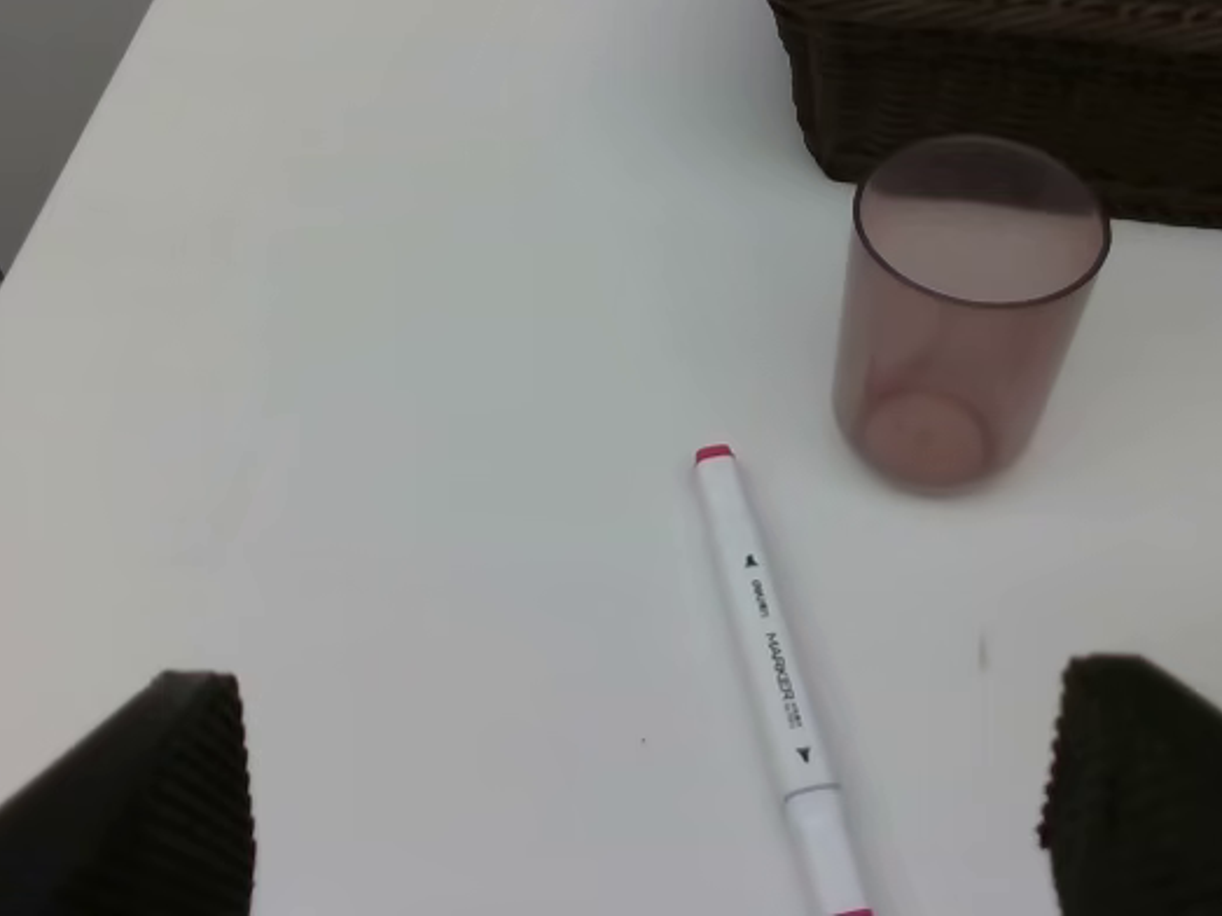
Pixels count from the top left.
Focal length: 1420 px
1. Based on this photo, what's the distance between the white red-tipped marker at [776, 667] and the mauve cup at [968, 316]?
About 0.100 m.
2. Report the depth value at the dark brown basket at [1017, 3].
About 0.412 m.
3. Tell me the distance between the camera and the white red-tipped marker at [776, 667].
About 0.359 m.
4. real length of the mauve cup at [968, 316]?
About 0.101 m.
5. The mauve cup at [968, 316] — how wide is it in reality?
About 0.060 m.
